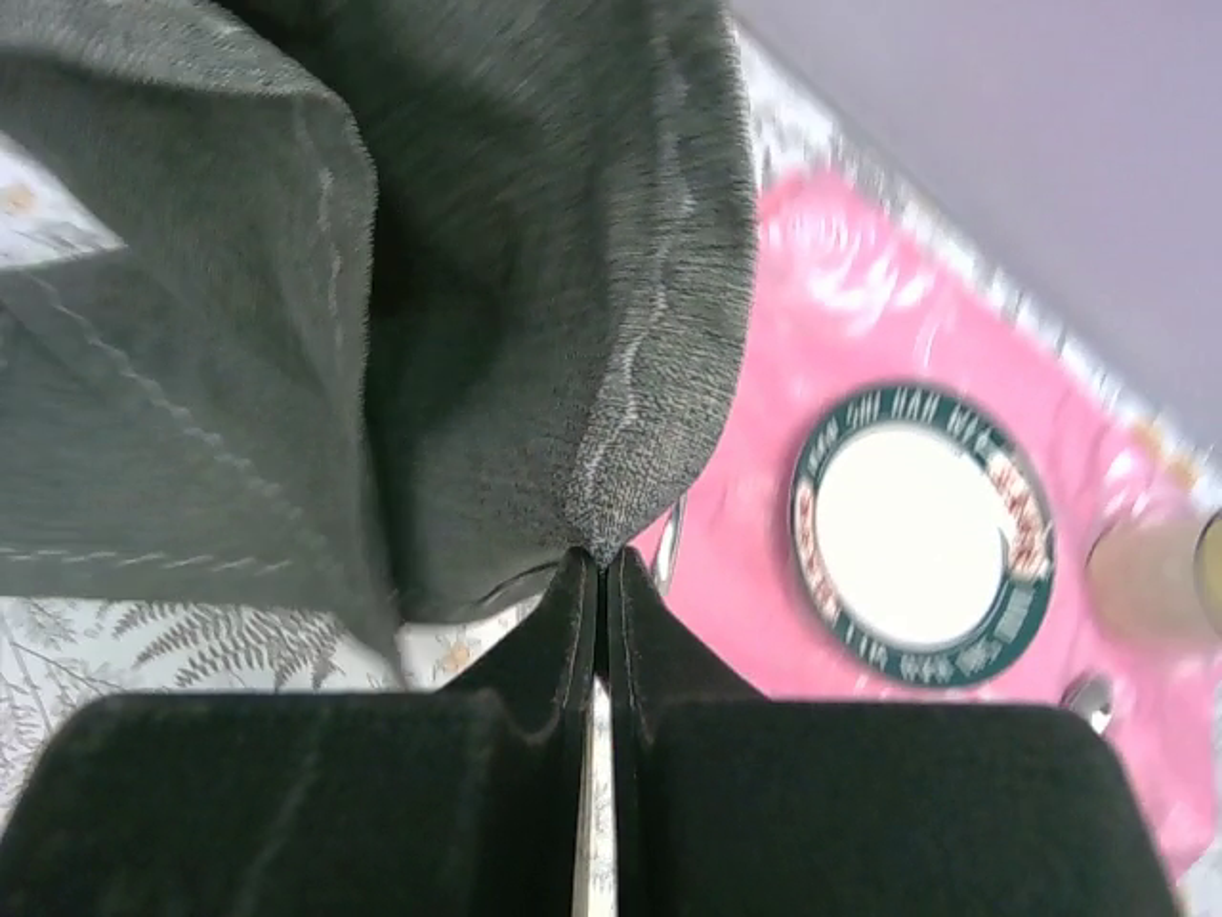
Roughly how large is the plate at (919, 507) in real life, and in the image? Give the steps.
Real size ~ 19.6 cm
Opposite edges: (923, 384), (923, 684)
Size in pixels = 684 - 384 = 300 px
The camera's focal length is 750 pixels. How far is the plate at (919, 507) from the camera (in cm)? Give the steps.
Distance from the camera = focal length * real size / size in pixels = 750 * 19.6 / 300 = 49.0 cm
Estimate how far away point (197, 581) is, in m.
0.37
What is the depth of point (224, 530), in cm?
35.8
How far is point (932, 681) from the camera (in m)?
0.46
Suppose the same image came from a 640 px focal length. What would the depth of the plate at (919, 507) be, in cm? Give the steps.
Distance from the camera = focal length * real size / size in pixels = 640 * 19.6 / 300 = 41.8 cm
